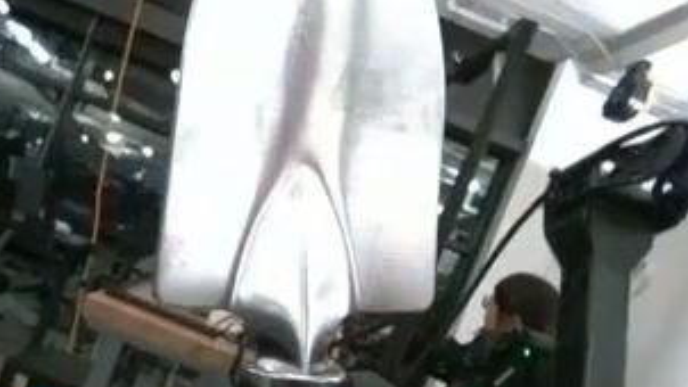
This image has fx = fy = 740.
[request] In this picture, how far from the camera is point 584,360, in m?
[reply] 0.58 metres
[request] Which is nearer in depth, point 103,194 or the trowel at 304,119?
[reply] the trowel at 304,119
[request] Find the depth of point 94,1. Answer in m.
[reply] 3.98 metres
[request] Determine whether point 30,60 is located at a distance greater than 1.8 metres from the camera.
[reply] yes
